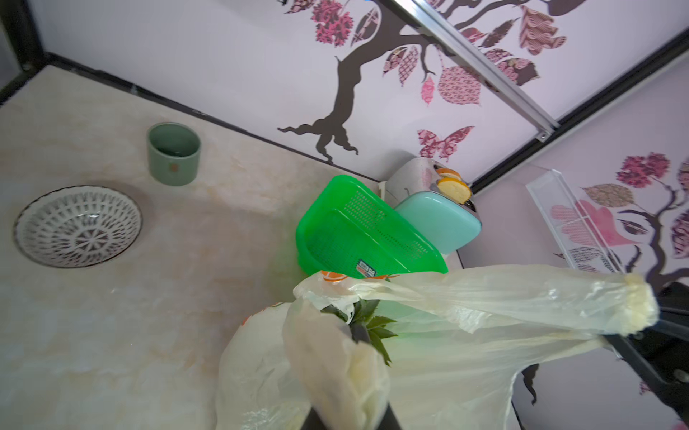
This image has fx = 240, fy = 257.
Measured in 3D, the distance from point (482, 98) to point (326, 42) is forty-five centimetres.
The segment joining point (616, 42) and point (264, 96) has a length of eighty-six centimetres.
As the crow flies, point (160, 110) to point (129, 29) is fourteen centimetres.
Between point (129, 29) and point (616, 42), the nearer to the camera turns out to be point (129, 29).
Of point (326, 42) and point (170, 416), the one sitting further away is point (326, 42).
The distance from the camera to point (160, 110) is fifty-two centimetres.
